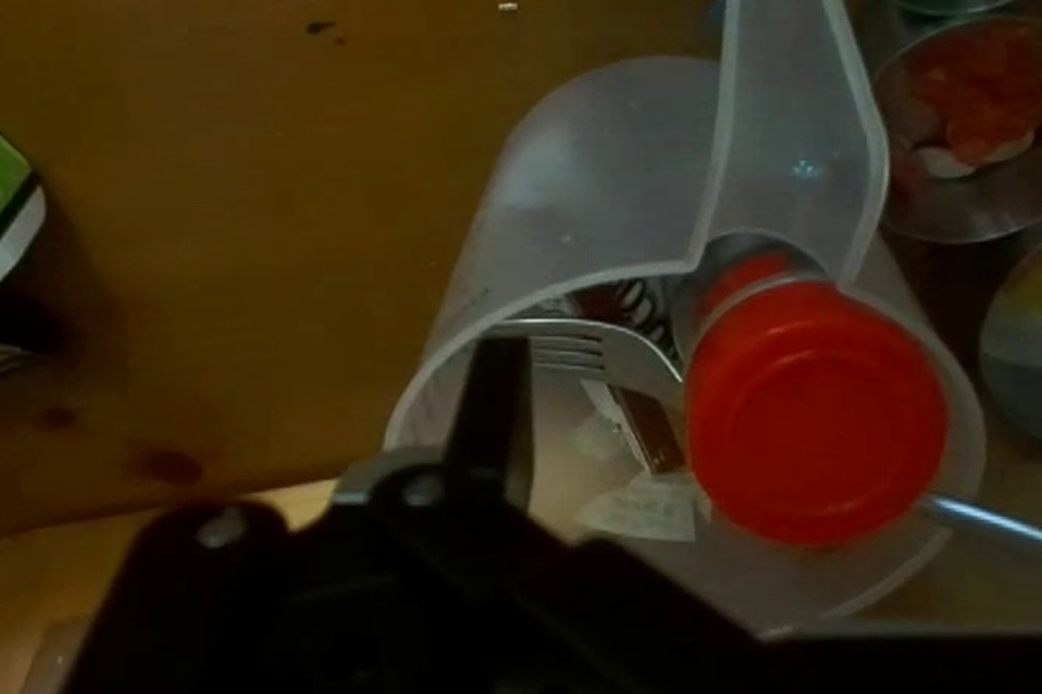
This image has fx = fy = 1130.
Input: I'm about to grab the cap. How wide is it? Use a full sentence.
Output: To grasp the cap, the gripper must open about 5.6 cm.
